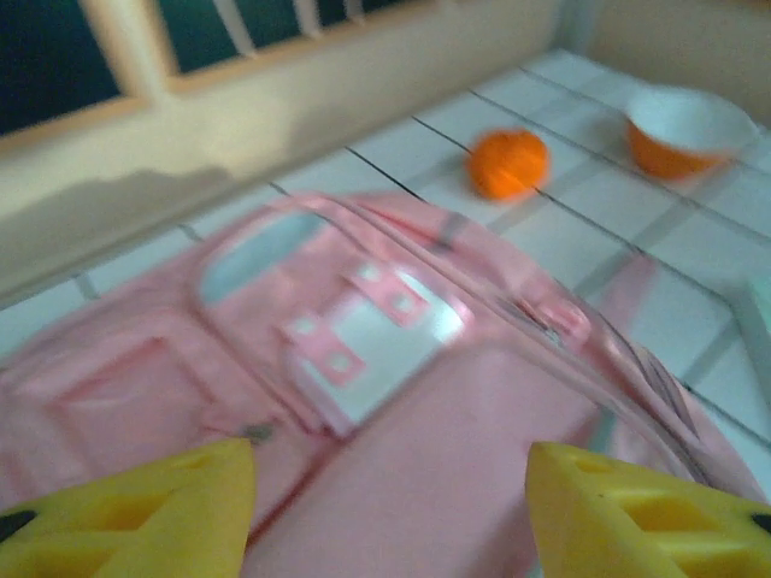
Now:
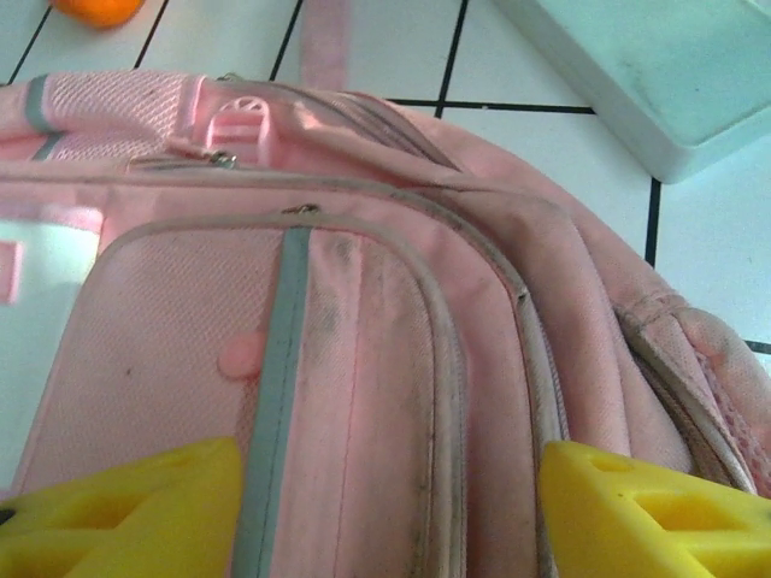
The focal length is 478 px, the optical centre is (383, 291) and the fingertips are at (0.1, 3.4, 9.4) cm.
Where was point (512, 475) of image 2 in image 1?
out of view
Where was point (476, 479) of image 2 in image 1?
out of view
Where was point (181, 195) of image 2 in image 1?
[520, 336]
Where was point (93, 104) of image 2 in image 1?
[481, 247]
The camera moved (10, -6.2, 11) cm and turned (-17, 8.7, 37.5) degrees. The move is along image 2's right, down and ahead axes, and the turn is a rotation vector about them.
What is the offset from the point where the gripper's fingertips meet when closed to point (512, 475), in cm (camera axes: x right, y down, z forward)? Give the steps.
Match in image 1: out of view, so can't triangulate
Depth ≈ 11.8 cm
Right of the camera = (x - centre x) × depth / focal length = (512 - 383) × 11.8 / 478 = 3.2 cm
Down from the camera = (y - centre y) × depth / focal length = (475 - 291) × 11.8 / 478 = 4.5 cm
Offset = (right, down, depth) - fingertips = (3.2, 4.5, 11.8) - (0.1, 3.4, 9.4) = (3.1, 1.1, 2.4) cm
Between the fingers? no
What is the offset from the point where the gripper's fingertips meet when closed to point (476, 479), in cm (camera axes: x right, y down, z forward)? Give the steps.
Match in image 1: out of view, so can't triangulate
Depth ≈ 12.1 cm
Right of the camera = (x - centre x) × depth / focal length = (476 - 383) × 12.1 / 478 = 2.4 cm
Down from the camera = (y - centre y) × depth / focal length = (479 - 291) × 12.1 / 478 = 4.8 cm
Offset = (right, down, depth) - fingertips = (2.4, 4.8, 12.1) - (0.1, 3.4, 9.4) = (2.3, 1.4, 2.7) cm
Between the fingers? no
